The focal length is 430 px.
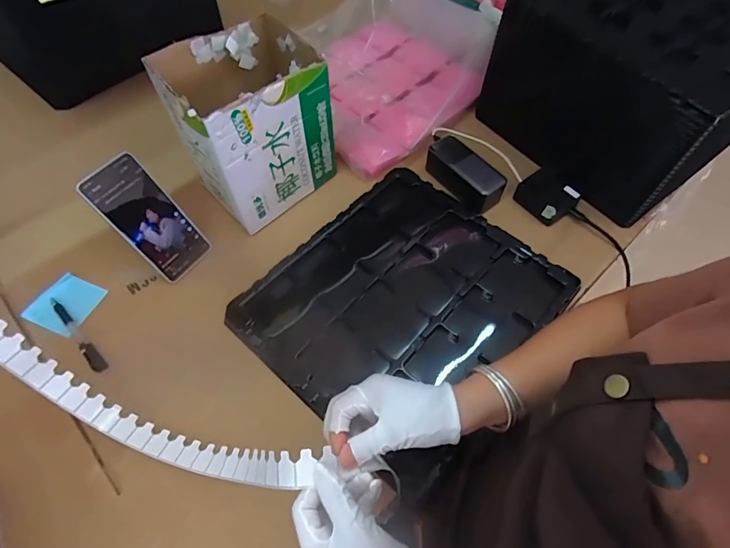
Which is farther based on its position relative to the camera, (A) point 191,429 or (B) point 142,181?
(B) point 142,181

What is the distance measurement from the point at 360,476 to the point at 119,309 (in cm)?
41.2

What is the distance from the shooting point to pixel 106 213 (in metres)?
0.533

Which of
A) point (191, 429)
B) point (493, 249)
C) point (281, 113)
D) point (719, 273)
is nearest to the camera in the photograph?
point (719, 273)

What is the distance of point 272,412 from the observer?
0.504 m

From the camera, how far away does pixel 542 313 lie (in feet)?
1.859

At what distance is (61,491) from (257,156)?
0.444 metres

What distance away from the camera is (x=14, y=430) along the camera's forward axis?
1.698ft

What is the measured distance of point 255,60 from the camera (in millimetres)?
603

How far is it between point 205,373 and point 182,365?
0.033 m

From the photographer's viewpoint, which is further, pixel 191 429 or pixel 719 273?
pixel 191 429

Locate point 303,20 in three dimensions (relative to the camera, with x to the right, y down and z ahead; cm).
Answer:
(-15.3, -63.7, 107.2)

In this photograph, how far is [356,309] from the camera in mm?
578

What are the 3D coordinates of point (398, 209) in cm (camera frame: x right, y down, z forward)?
(5.5, -10.3, 67.6)

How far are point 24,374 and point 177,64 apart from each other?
0.394 meters

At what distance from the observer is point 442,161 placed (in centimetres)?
66.7

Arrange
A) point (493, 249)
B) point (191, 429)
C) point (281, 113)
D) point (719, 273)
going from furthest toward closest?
point (493, 249), point (281, 113), point (191, 429), point (719, 273)

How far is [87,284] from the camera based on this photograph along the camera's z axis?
0.604 m

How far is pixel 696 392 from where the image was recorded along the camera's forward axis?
24.4 cm

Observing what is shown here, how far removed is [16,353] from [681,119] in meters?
0.784

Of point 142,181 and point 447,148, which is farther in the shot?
point 447,148

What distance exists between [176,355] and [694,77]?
0.747 meters

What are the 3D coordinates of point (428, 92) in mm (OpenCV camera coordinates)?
(121, -343, 799)
